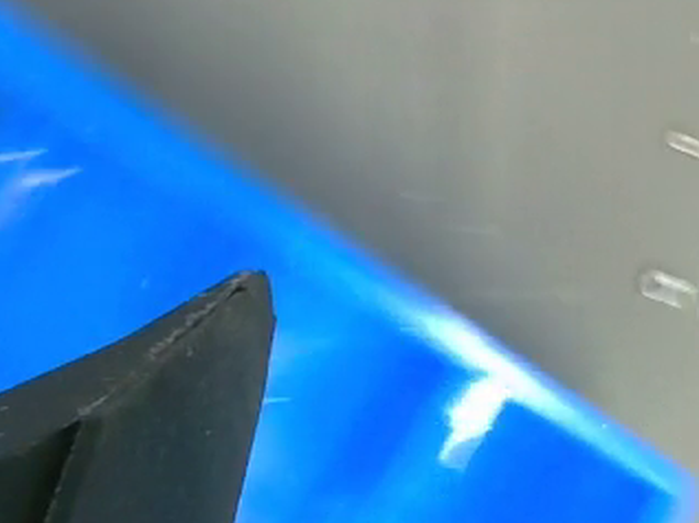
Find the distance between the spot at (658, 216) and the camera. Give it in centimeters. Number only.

37.8

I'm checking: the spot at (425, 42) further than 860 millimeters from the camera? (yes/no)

No

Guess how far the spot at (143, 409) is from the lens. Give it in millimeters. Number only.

102

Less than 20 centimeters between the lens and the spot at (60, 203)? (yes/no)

No

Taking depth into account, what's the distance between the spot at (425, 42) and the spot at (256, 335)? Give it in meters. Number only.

0.236

